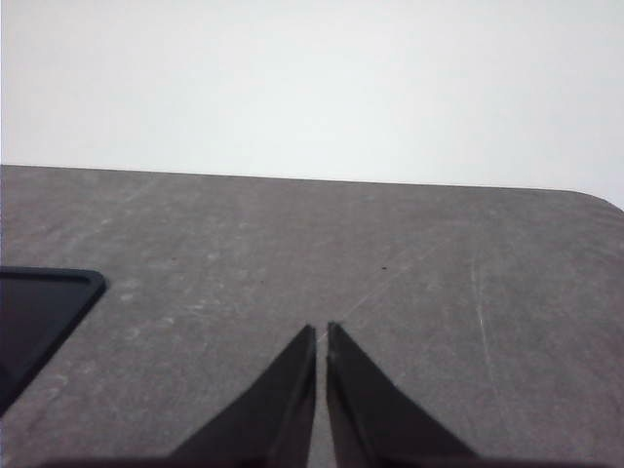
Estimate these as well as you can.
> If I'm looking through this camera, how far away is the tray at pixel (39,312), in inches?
14.7 in
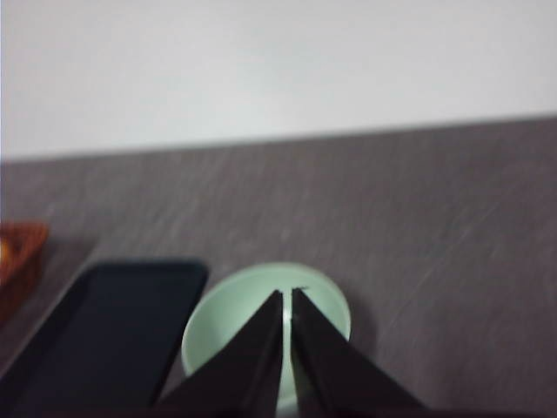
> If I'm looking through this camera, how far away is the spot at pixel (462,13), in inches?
22.7 in
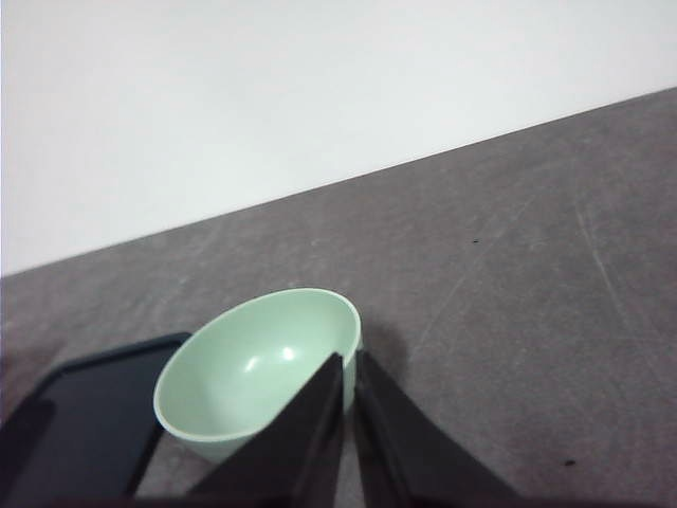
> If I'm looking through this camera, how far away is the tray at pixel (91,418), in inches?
15.2 in
